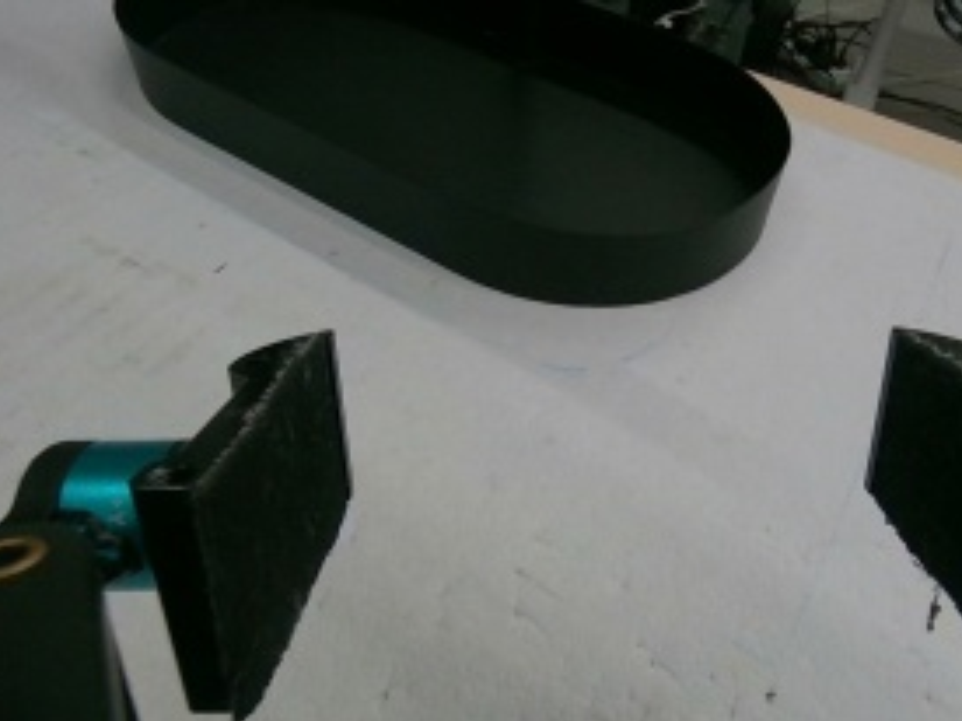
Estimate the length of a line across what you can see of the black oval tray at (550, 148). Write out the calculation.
Real size ≈ 21.0 cm
Edge pixels: (232, 152), (785, 152)
Size in pixels = 785 − 232 = 553 px
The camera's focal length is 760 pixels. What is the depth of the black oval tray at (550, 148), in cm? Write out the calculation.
Depth = focal length × real size ÷ size in pixels = 760 × 21.0 ÷ 553 = 28.9 cm
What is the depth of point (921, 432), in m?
0.10
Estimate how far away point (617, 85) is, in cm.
34.6
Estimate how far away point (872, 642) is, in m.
0.18
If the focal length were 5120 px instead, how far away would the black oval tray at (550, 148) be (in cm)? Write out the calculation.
Depth = focal length × real size ÷ size in pixels = 5120 × 21.0 ÷ 553 = 194.4 cm
